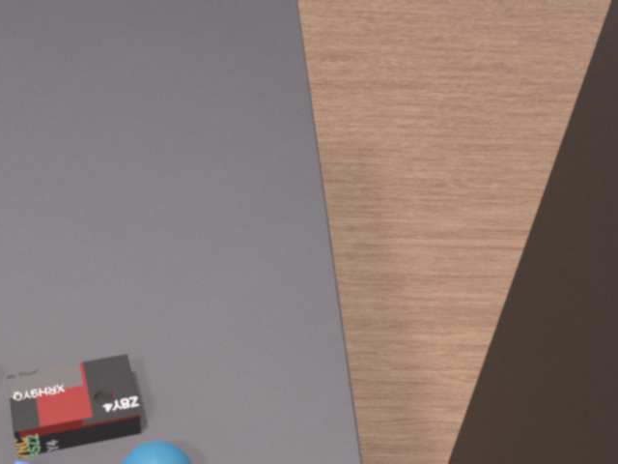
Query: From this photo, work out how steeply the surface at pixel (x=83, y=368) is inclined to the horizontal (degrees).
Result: 0 degrees.
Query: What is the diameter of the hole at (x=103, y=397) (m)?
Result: 0.011 meters.
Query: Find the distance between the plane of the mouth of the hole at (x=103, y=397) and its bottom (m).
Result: 0.004 meters.
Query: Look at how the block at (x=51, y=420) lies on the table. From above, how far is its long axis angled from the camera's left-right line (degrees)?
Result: 18 degrees.
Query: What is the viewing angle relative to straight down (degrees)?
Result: 48 degrees.
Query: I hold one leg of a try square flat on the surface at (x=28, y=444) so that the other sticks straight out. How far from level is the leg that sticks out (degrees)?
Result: 0 degrees.
